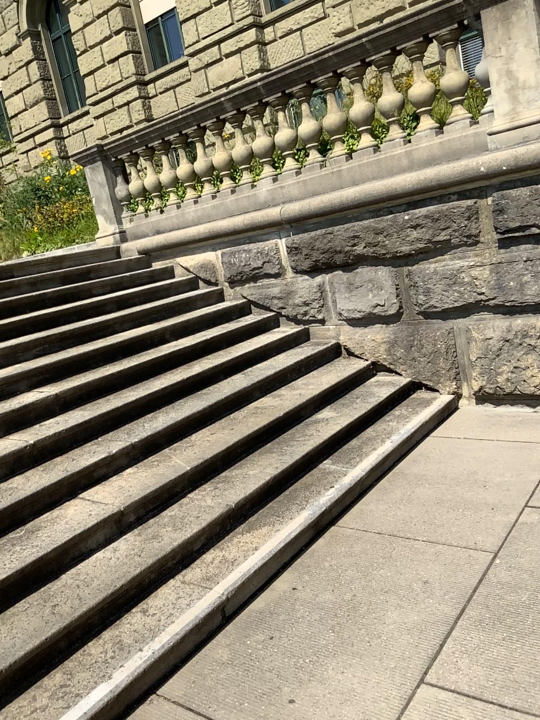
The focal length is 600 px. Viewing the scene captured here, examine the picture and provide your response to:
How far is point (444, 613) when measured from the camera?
7.64ft

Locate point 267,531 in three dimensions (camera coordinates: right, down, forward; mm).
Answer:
(-7, 897, 2994)

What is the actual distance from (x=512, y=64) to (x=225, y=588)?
363 cm

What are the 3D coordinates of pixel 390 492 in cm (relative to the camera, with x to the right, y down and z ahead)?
(70, 80, 344)

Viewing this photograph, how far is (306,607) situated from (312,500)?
0.79 metres

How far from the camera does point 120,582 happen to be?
2549mm

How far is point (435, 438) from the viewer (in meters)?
4.09

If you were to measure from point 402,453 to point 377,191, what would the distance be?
203 centimetres

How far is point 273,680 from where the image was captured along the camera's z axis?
2.16 meters

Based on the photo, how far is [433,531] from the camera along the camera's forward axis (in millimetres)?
2938

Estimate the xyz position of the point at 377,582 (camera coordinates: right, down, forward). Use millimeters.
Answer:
(473, 1006, 2617)

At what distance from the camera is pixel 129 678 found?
7.05 feet

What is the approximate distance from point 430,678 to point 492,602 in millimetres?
474

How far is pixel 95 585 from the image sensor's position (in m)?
2.52

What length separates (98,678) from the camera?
2197 millimetres

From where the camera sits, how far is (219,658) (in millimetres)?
2330
